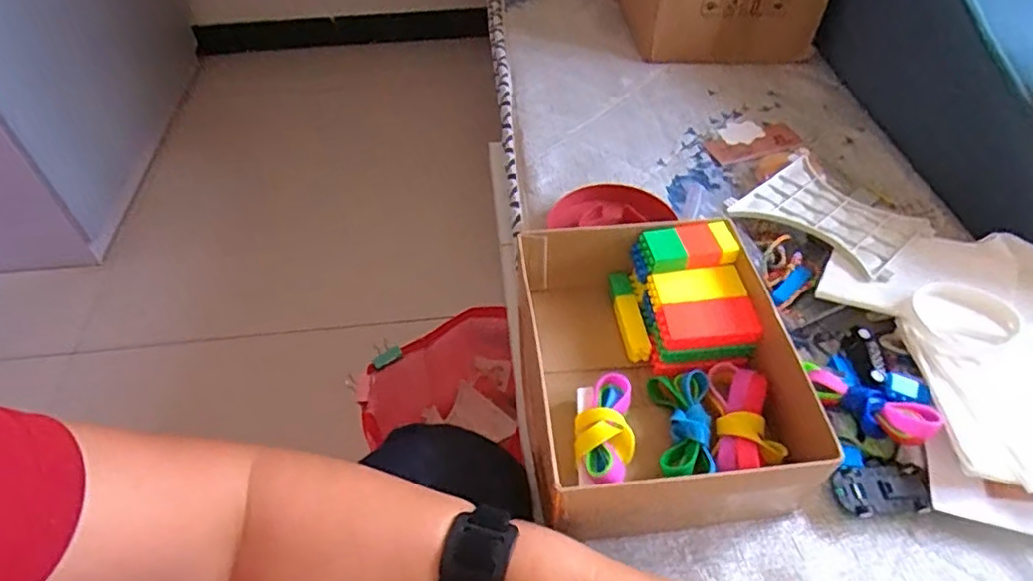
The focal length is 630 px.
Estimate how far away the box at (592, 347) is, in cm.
44.8
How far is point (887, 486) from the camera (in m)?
0.406
